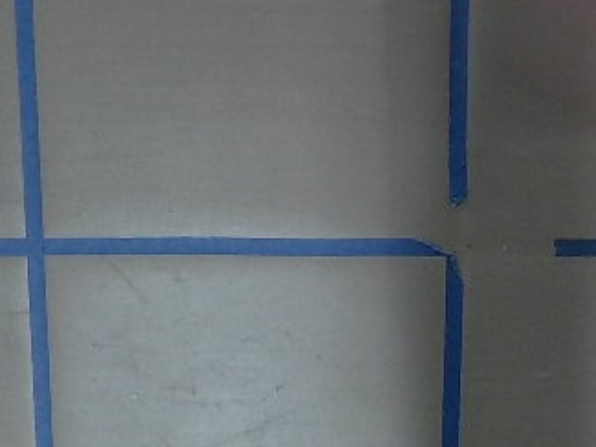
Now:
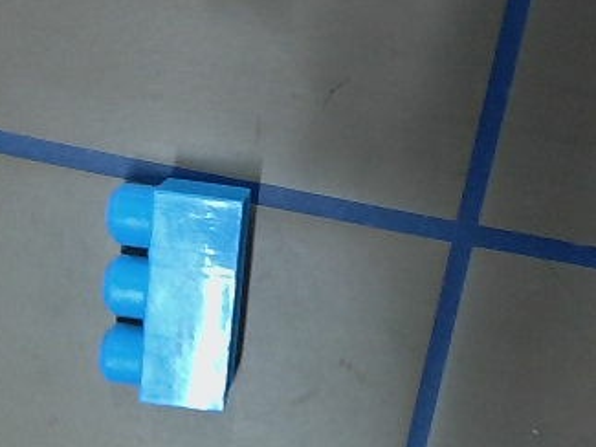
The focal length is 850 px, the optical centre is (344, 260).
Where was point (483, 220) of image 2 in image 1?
[46, 234]
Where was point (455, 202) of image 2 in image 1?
[21, 224]
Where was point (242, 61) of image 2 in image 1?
out of view
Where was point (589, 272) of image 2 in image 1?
[140, 259]
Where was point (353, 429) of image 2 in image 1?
out of view
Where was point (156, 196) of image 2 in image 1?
out of view
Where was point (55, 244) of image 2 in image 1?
out of view
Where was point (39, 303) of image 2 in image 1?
out of view
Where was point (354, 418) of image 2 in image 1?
out of view
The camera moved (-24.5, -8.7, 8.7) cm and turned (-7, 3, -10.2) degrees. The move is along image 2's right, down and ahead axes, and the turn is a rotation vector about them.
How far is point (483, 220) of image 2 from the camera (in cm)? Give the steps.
In image 1: (46, 234)
Lens distortion: small
Without the rotation = (46, 234) rotated by (7, -3, 10.2) degrees = (9, 69)
Shift in x = 9 - 483 = -474 px
Pixels from centre = 9 - 344 = -335 px
Depth = (focal length * move right - pixels from centre * move ahead) / shift = (850 * (-24.5) - (-335) * 8.7) / (-474) = (-20825 - (-2914.5)) / (-474) = -17910.5 / (-474) = 37.8 cm
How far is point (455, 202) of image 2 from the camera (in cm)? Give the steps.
In image 1: (21, 224)
Lens distortion: small
Without the rotation = (21, 224) rotated by (7, -3, 10.2) degrees = (-15, 54)
Shift in x = -15 - 455 = -470 px
Pixels from centre = -15 - 344 = -359 px
Depth = (focal length * move right - pixels from centre * move ahead) / shift = (850 * (-24.5) - (-359) * 8.7) / (-470) = (-20825 - (-3123.3)) / (-470) = -17701.7 / (-470) = 37.7 cm
